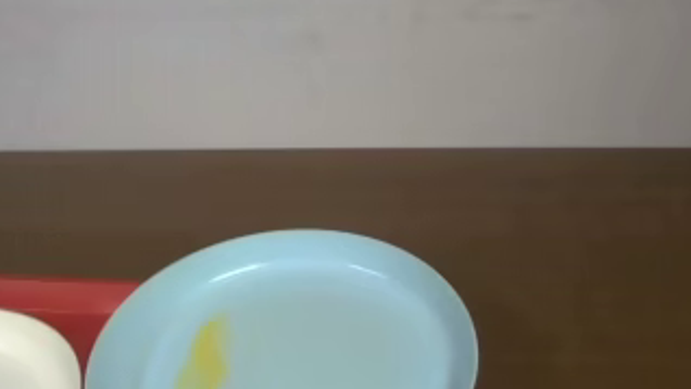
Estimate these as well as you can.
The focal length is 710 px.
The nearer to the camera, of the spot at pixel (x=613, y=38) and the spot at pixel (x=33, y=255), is the spot at pixel (x=33, y=255).
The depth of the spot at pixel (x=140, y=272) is 18in.
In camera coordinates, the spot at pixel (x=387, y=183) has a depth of 22in.
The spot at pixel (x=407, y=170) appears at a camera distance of 23in.
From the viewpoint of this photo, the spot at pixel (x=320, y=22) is 23in away.
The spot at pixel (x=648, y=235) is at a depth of 19in.
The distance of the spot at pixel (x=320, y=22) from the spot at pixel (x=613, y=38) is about 9in.
